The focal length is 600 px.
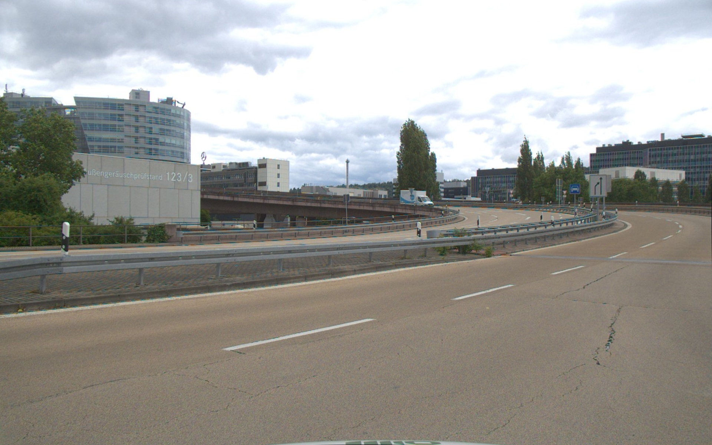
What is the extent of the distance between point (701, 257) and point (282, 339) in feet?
62.7

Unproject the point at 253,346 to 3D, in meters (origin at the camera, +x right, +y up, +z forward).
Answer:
(-1.30, -1.46, 7.16)

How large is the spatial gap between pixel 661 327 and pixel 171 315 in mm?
7486

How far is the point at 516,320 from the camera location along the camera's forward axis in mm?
9494

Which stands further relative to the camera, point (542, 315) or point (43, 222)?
point (43, 222)

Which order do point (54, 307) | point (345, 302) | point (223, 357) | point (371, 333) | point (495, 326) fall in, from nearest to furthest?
point (223, 357)
point (371, 333)
point (495, 326)
point (54, 307)
point (345, 302)

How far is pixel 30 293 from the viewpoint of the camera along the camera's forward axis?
10229mm

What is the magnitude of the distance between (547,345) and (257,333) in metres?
3.78

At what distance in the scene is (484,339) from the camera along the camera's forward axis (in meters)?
7.93

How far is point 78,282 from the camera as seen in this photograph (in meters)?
12.4

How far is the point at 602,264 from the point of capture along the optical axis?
1934 centimetres

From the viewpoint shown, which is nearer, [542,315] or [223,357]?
[223,357]

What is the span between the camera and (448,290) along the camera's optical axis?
13.0m

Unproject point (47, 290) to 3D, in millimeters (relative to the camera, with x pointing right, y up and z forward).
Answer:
(-5553, -1214, 10566)

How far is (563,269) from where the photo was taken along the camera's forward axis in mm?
17190

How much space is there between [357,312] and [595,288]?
6505 mm

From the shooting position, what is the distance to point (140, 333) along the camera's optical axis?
7748 millimetres

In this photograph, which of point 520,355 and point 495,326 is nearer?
point 520,355

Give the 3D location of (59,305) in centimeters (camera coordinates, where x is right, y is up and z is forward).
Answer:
(-499, -135, 988)

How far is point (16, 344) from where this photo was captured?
6869 millimetres

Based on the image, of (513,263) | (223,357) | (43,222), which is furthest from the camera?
(43,222)

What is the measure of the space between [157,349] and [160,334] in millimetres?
889

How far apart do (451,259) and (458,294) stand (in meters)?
8.36
